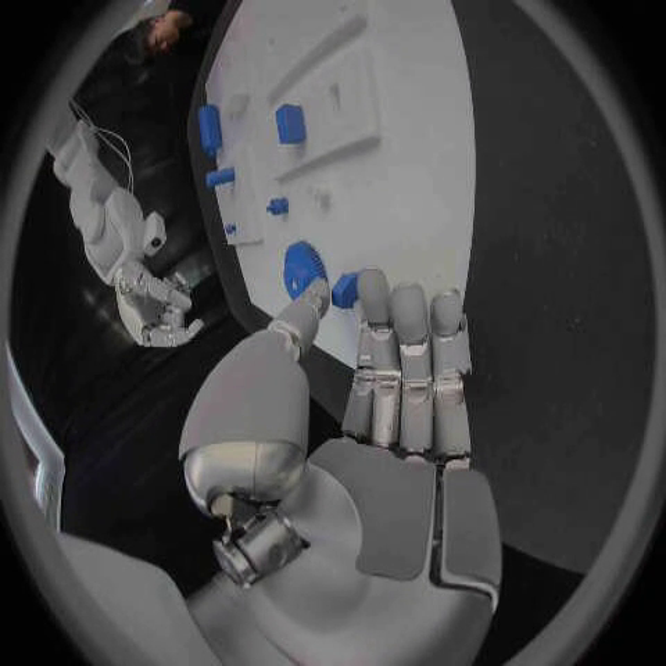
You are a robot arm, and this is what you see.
how far away is the spot at pixel column 337, row 226 from the camera in this shot
Roughly is fine.
5 inches
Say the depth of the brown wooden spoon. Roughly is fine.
I can't find the brown wooden spoon in this picture.
What's the camera's distance to the blue disc? Roughly is fine.
6 inches
